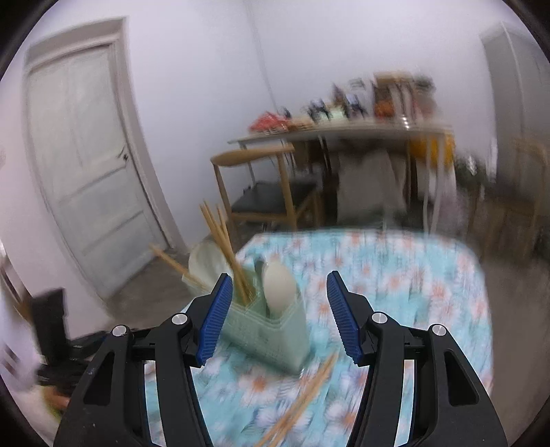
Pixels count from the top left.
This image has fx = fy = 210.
the spot at pixel column 151, row 301 depth beyond the spot at pixel column 414, row 282 (m): 0.79
the spot at pixel column 415, row 210 camera depth (m): 1.40
the spot at pixel column 453, row 229 depth (from camera) (m): 1.10
